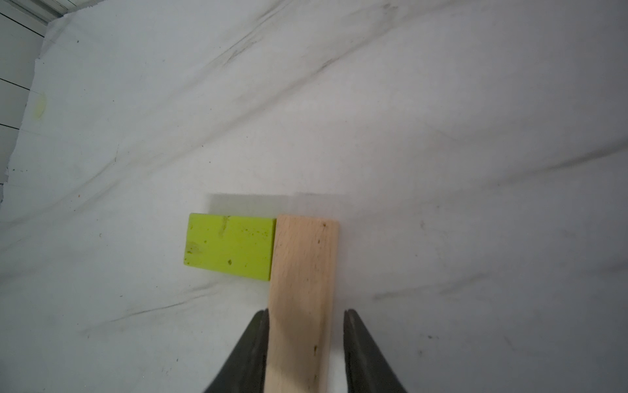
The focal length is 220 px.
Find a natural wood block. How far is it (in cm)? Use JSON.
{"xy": [306, 236], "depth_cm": 9.5}
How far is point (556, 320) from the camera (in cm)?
7.6
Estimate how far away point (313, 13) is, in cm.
12.8
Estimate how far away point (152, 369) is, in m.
0.144
